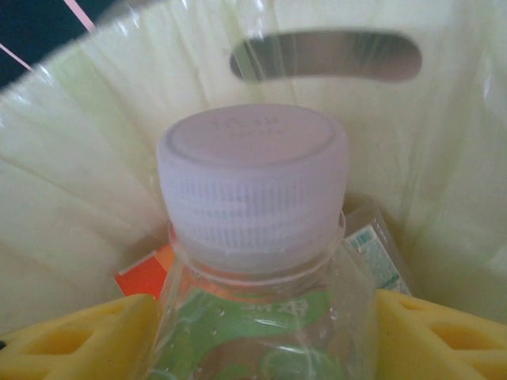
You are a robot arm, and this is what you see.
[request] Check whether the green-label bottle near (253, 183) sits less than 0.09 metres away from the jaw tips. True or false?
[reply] true
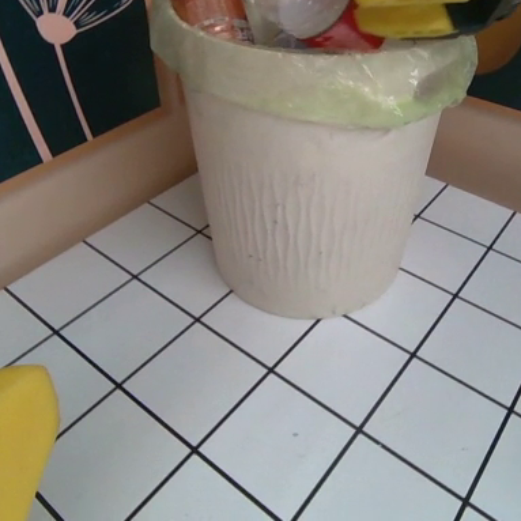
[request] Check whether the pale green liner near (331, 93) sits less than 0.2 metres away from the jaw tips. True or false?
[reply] false
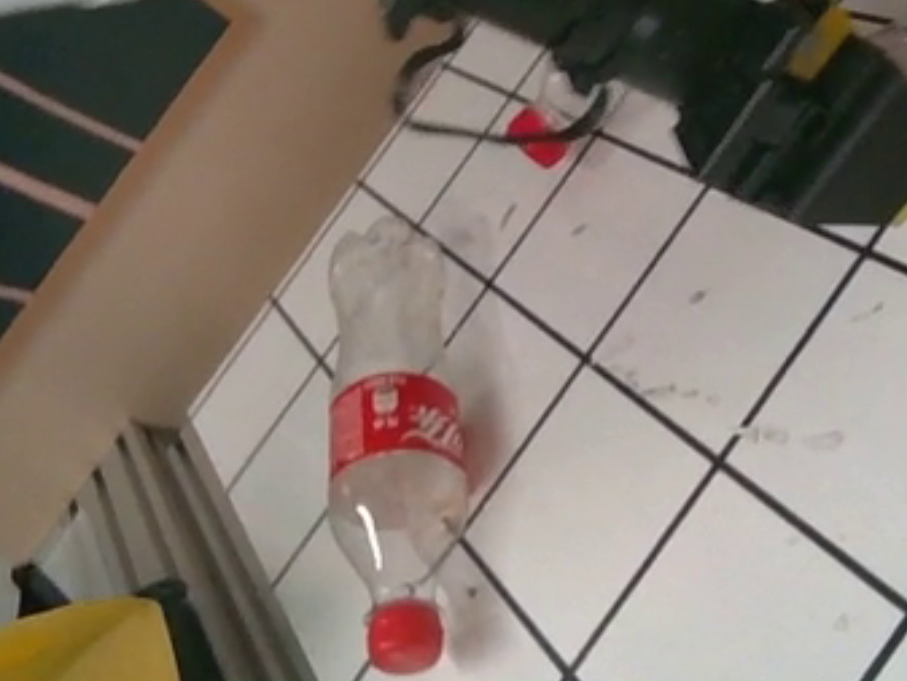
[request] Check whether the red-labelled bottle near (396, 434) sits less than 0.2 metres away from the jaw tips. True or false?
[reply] false
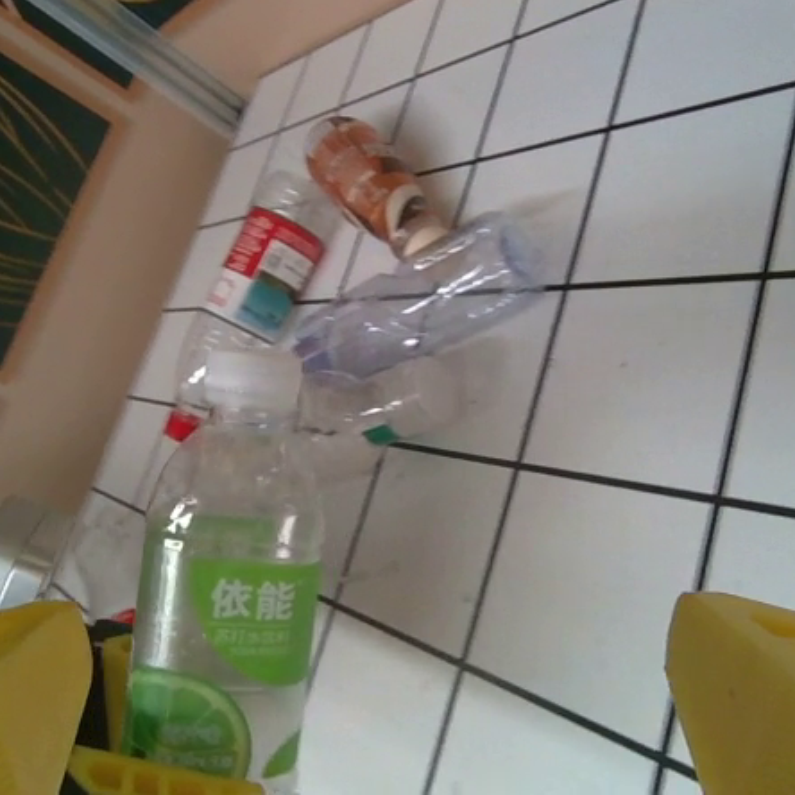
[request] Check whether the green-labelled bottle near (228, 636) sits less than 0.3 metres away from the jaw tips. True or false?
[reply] true
